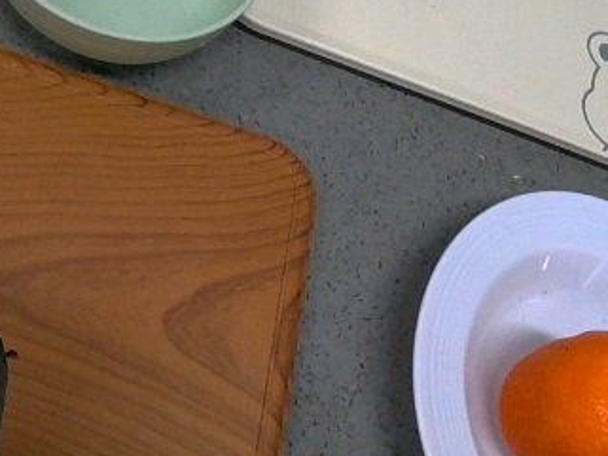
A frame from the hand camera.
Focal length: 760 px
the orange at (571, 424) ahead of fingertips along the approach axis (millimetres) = 154
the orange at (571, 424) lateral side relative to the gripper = right
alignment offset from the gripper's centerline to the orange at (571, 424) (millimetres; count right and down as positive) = 128, 163
